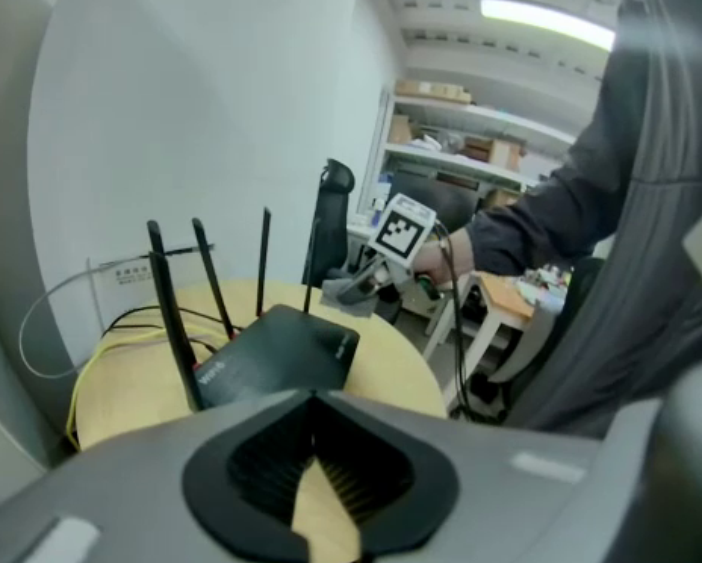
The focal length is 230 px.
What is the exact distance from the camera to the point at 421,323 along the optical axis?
203.7cm

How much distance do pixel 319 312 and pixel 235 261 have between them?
303mm

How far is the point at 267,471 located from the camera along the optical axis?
0.065 meters

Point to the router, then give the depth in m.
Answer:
(274, 351), 0.291 m

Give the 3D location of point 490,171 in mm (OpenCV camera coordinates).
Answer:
(985, -748, 1430)

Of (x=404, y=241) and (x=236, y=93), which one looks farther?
(x=236, y=93)

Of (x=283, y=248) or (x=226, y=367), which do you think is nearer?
(x=226, y=367)

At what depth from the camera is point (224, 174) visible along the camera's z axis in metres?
0.469

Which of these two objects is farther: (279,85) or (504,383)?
(504,383)

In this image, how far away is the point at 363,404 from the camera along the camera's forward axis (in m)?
0.093

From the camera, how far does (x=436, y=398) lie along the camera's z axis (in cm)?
34.9

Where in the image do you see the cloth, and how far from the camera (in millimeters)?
(345, 294), 373 millimeters

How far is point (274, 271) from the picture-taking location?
2.584ft

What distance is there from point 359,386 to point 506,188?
2068 millimetres

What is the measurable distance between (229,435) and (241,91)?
2.143 ft

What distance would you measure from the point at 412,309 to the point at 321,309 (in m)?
1.684

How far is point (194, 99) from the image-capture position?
324 mm

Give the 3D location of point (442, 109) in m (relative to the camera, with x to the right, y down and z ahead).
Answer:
(0.703, -1.230, 1.431)

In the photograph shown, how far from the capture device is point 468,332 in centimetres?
183.5
